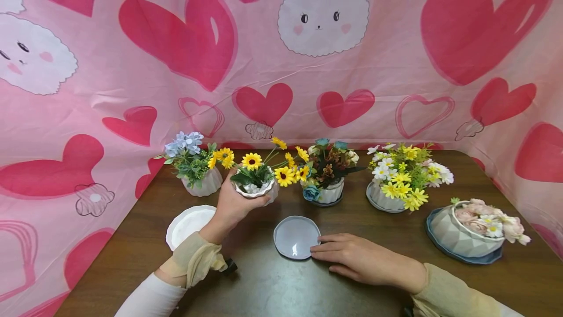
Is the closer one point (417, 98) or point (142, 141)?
point (417, 98)

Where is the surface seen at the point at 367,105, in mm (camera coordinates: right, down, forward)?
(235, -159, 562)

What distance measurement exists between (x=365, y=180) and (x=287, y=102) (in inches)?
13.22

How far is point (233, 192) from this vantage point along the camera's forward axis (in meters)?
0.396

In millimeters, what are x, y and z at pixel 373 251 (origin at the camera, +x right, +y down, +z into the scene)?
(161, 184, 359)

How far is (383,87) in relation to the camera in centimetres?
51.9

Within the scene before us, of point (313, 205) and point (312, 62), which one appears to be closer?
point (312, 62)

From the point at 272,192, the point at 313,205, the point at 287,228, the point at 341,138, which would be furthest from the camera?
the point at 341,138

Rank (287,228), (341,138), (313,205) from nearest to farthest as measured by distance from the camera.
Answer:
(287,228) → (313,205) → (341,138)

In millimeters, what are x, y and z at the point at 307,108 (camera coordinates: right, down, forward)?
(68, -149, 558)

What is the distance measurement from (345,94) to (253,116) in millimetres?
259

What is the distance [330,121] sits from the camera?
60.0cm

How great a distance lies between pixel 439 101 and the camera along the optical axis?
0.531m

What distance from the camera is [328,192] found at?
1.648ft

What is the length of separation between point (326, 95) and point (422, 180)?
1.015ft

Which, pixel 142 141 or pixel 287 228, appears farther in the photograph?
pixel 142 141

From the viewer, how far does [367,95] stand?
0.538 meters

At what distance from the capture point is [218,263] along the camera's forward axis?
0.362m

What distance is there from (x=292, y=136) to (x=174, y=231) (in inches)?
16.94

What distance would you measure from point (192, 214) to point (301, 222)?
28.0 centimetres

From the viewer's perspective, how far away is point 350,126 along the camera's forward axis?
61.7 centimetres

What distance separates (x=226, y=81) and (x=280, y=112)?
16.5cm

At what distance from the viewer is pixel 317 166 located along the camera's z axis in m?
0.507
